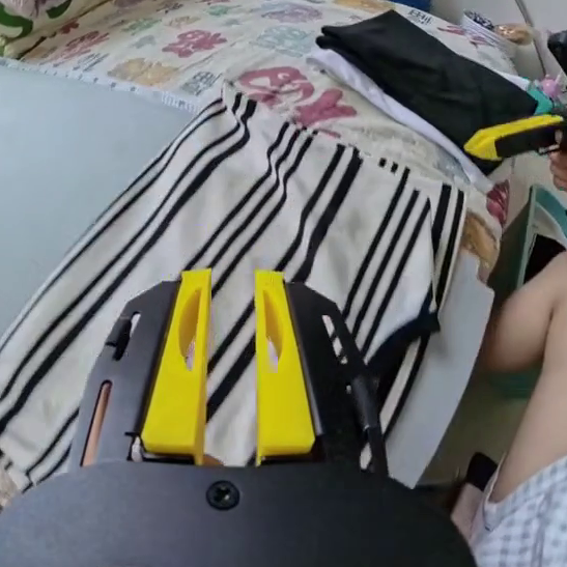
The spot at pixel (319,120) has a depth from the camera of 17.6 inches.
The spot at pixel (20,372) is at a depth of 9.0 inches.
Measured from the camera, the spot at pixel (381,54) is 16.7 inches away.
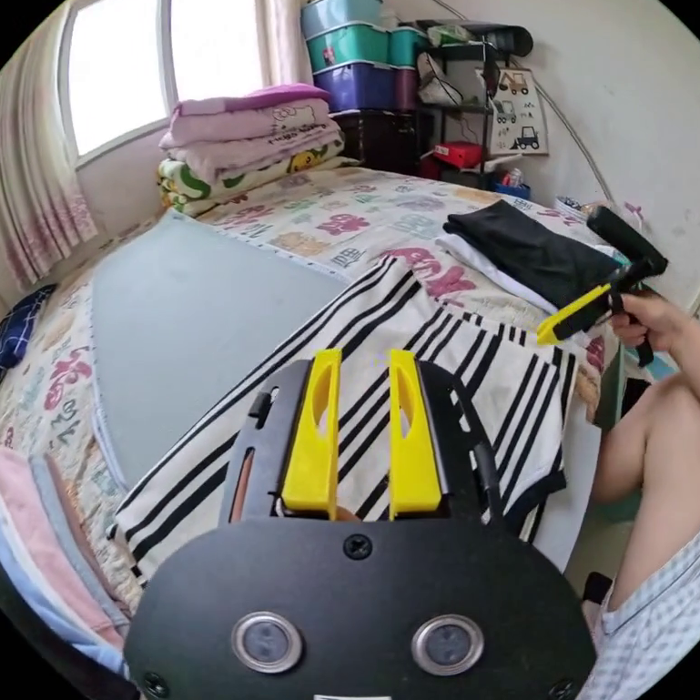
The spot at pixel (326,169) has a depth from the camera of 50.1 inches.
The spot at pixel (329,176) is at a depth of 47.2 inches.
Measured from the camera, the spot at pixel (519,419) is 10.6 inches away.
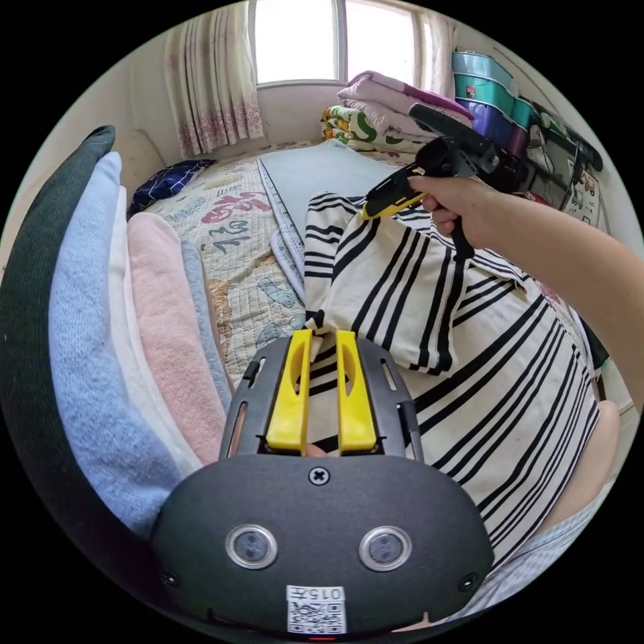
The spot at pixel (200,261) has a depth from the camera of 10.6 inches.
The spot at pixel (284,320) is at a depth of 10.3 inches.
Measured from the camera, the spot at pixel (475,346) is 8.2 inches away.
